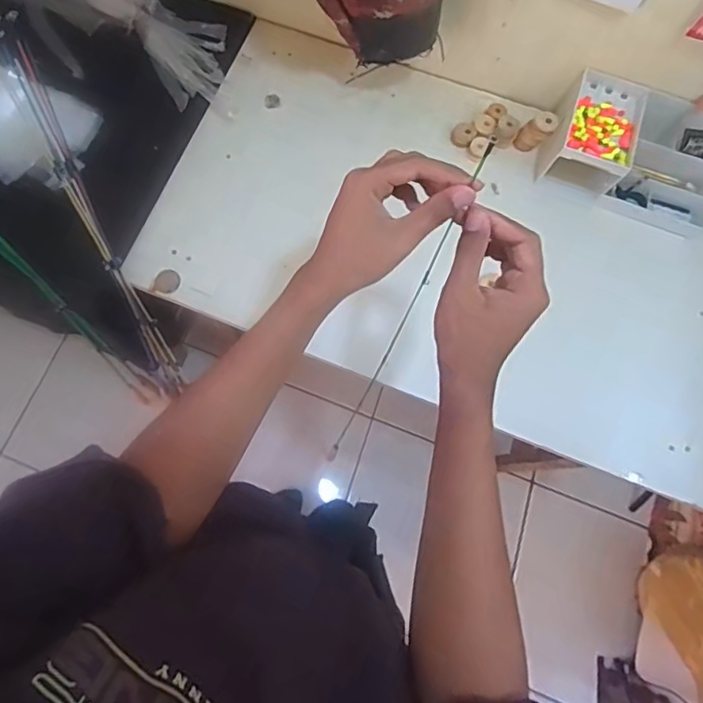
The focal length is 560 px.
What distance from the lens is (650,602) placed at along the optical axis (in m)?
1.298

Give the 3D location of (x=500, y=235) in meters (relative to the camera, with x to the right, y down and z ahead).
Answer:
(0.103, -0.087, 0.401)

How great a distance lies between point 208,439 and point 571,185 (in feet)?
2.103

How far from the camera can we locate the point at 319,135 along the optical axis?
2.681ft

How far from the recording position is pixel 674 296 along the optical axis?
2.668 ft

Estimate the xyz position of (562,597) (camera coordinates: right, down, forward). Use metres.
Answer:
(0.447, 0.507, 1.407)

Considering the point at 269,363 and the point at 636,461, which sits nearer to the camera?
the point at 269,363

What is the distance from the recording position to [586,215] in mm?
817

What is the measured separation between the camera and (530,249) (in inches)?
15.64

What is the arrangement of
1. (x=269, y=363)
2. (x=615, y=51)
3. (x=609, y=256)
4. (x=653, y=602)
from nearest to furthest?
(x=269, y=363) → (x=615, y=51) → (x=609, y=256) → (x=653, y=602)

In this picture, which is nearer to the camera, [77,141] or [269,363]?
[269,363]

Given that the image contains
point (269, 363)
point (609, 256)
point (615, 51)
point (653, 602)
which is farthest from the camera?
point (653, 602)

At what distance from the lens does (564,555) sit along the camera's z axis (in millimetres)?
1419

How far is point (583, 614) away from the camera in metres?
1.397

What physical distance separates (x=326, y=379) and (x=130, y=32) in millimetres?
758

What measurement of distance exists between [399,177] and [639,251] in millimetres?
576

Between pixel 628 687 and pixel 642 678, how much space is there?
0.134 feet

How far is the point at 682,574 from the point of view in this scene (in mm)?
1226

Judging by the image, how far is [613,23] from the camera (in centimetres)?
68.6

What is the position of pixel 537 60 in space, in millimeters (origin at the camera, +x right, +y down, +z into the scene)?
(267, -425, 776)

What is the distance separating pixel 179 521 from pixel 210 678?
0.419 feet

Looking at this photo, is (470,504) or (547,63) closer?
(470,504)

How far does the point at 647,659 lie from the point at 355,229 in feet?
4.231
